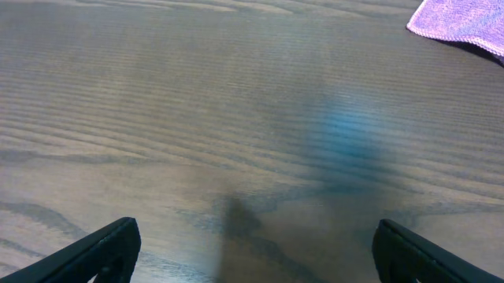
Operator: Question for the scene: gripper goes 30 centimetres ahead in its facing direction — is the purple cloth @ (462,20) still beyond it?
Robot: No
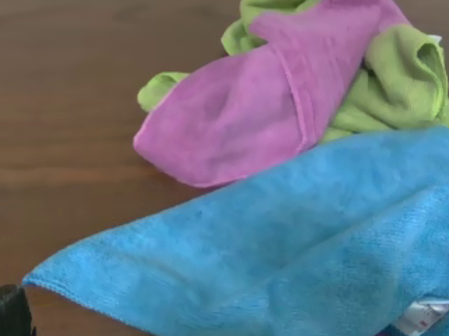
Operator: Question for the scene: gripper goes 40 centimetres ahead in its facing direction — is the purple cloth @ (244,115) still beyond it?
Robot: No
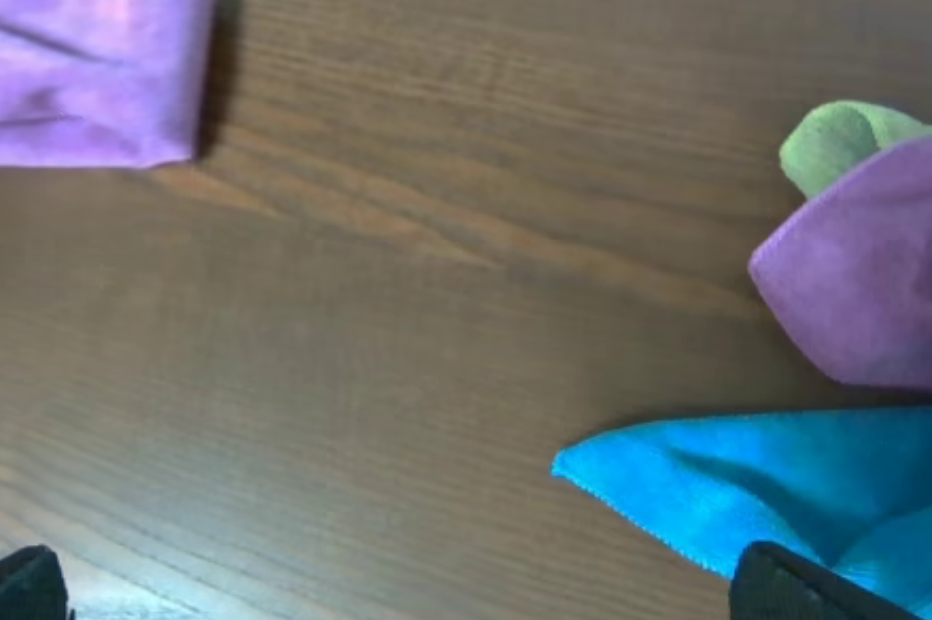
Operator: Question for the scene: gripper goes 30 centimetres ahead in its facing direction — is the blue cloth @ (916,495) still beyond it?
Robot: No
